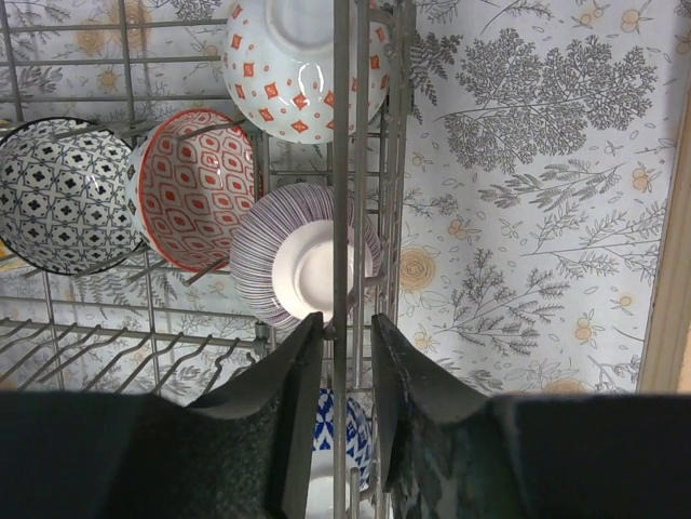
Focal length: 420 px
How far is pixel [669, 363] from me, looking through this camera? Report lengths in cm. 32.4cm.
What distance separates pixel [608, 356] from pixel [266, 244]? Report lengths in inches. 12.3in.
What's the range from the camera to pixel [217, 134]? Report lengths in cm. 31.8cm.
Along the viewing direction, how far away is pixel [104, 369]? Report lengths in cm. 45.5cm.
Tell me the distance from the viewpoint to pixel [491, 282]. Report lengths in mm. 369mm.
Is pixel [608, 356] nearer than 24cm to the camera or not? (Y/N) N.
